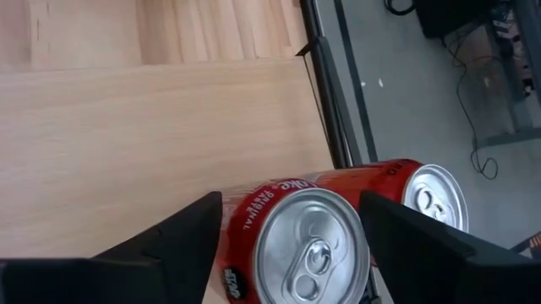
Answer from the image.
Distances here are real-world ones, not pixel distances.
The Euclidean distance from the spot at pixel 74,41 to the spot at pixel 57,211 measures 24.1 cm.
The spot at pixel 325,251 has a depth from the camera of 10.9 cm.
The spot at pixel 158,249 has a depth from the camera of 6.2 cm.
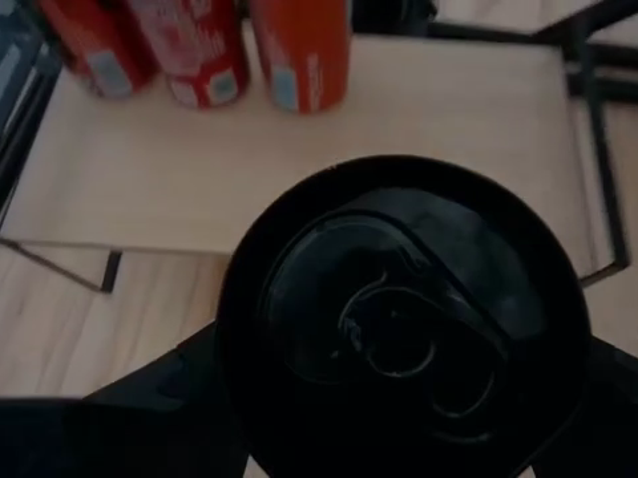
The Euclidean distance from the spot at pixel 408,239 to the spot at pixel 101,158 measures 31.3 cm.
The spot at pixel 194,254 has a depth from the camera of 29.7 cm.
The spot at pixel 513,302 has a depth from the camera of 6.0 cm.
